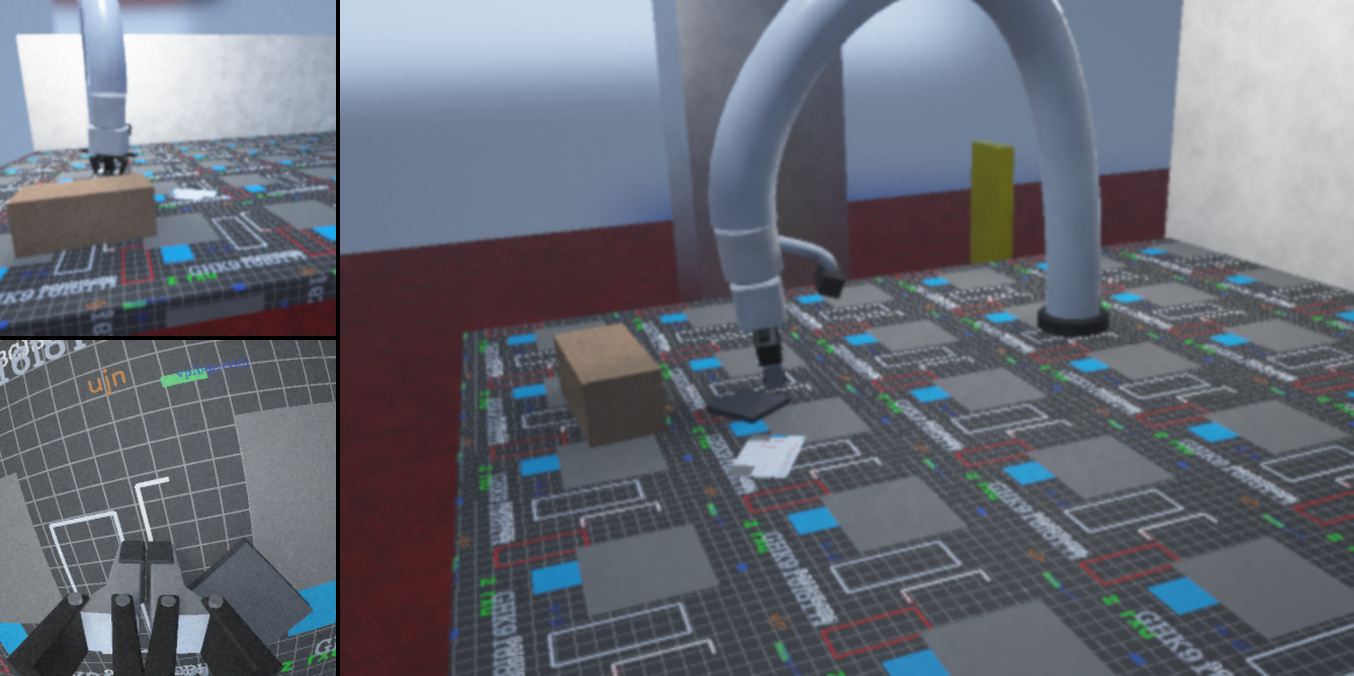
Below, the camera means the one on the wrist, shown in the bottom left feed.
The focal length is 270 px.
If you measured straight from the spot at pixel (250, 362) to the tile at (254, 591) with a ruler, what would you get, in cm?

Looks like 10.4 centimetres.

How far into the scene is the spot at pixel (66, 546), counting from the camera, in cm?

Depth: 12.6 centimetres.

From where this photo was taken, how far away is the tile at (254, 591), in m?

0.119 metres or so.

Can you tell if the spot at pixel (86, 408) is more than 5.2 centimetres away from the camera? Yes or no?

yes

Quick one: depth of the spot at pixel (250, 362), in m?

The spot at pixel (250, 362) sits about 0.097 metres away.

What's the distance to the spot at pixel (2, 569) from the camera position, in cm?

Roughly 13.4 centimetres from the viewpoint.

